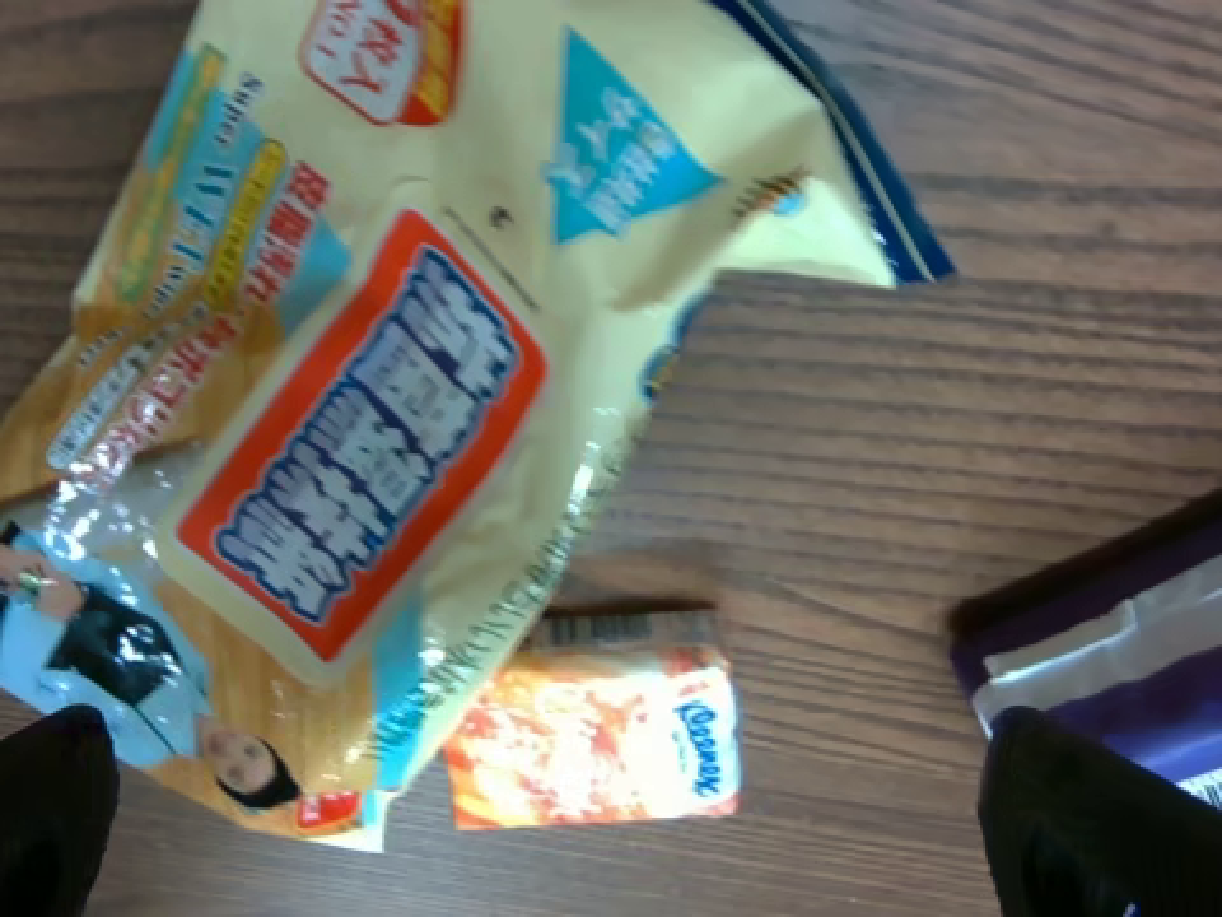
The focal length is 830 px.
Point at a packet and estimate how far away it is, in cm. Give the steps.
Position in the image: (594, 739)
Endpoints: (585, 621), (596, 822)
Size in pixels = √((596 - 585)² + (822 - 621)²) = 201 px
True size ≈ 5.2 cm
Distance = focal length × true size / size in pixels = 830 × 5.2 / 201 = 21.5 cm
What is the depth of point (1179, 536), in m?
0.209
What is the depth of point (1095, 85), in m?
0.161
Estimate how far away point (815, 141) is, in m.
0.132
